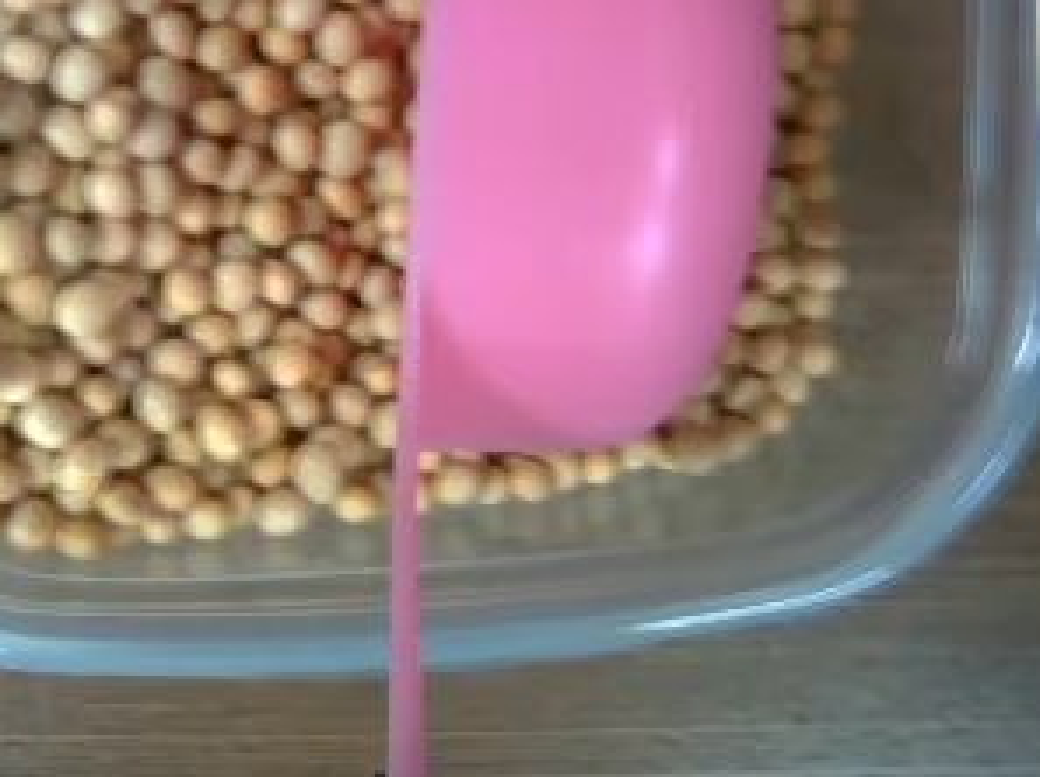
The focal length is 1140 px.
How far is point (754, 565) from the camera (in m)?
0.143
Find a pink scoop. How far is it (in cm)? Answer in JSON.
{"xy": [604, 8], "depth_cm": 9.9}
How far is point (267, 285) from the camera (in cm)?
14.4
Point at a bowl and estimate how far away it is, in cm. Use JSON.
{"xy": [649, 558], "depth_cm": 14.6}
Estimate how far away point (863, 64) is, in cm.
16.1
